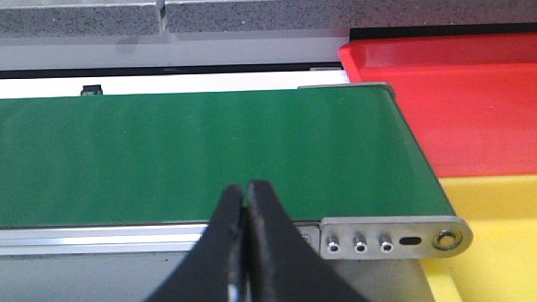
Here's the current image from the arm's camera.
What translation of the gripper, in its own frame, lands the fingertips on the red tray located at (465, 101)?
Right: 0.230 metres, down: 0.104 metres, forward: 0.351 metres.
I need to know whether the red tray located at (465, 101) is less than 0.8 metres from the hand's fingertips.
Yes.
